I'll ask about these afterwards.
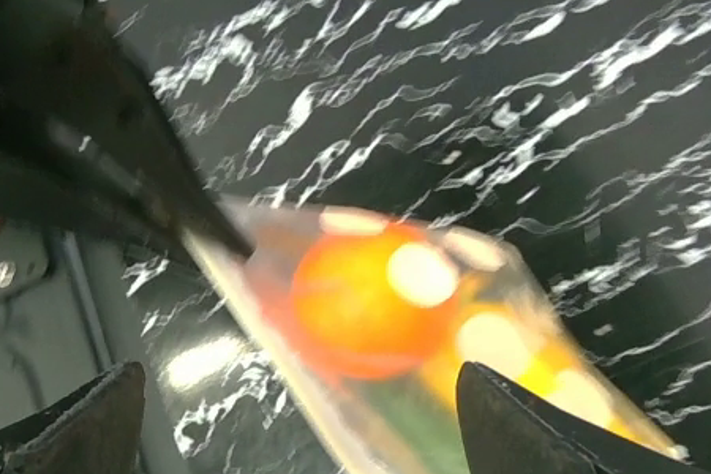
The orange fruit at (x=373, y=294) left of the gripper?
no
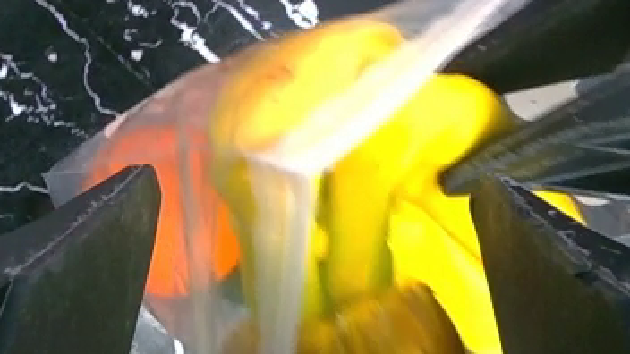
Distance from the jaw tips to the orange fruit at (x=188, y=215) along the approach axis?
Approximately 6 millimetres.
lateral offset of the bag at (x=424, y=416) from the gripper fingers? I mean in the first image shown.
My estimate is 43 millimetres right.
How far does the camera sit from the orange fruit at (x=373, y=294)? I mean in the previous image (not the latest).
The orange fruit at (x=373, y=294) sits about 242 millimetres away.
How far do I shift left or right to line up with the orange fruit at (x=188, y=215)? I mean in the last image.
About 31 millimetres left, I think.
